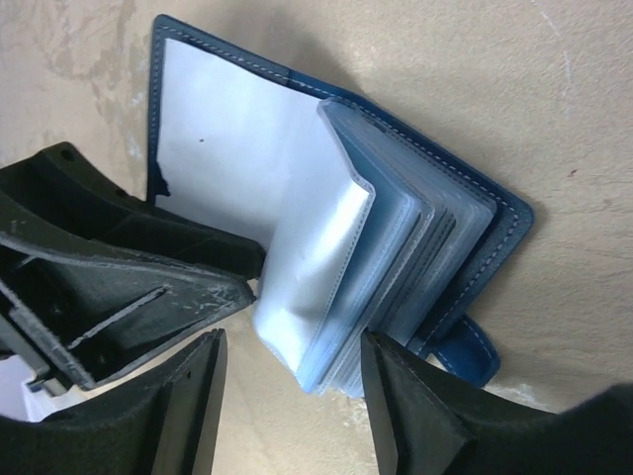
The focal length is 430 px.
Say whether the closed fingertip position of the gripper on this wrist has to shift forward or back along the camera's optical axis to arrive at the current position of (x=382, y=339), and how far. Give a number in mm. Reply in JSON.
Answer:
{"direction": "back", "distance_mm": 18}

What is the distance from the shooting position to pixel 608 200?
114 mm

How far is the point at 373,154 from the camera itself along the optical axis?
130mm

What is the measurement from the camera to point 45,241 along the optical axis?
162mm

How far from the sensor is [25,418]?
745mm

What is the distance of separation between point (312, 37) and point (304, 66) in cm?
1.2

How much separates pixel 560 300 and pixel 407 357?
0.05 m

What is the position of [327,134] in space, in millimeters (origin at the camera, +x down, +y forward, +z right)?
(-34, 144, 4)

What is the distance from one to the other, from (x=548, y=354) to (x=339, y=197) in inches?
3.10

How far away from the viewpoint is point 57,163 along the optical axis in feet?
0.65

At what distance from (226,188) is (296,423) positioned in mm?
127

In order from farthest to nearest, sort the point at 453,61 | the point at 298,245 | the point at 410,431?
the point at 298,245, the point at 453,61, the point at 410,431

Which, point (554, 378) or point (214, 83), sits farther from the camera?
point (214, 83)

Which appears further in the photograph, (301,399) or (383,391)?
(301,399)

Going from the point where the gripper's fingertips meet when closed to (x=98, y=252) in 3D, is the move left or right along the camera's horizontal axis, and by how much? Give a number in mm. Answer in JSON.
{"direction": "left", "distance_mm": 79}

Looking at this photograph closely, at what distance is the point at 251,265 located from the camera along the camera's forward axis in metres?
0.20

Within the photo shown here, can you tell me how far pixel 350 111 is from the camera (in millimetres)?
155

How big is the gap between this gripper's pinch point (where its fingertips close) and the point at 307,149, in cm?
7.2

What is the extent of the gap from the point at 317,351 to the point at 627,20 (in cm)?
13.0

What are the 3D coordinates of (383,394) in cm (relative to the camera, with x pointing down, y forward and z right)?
(4.1, 11.4, 1.8)

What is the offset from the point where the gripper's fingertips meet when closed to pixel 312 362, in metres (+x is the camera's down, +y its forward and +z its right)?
(0.009, 0.015, 0.006)

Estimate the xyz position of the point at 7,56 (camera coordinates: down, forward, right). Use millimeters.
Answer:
(-204, 468, -350)

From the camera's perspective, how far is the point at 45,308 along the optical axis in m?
0.17

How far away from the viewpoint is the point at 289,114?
16.6 centimetres

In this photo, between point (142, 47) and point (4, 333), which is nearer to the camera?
point (4, 333)

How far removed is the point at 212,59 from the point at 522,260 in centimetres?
13.0

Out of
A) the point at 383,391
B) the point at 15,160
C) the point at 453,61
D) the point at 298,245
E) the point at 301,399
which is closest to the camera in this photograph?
the point at 383,391
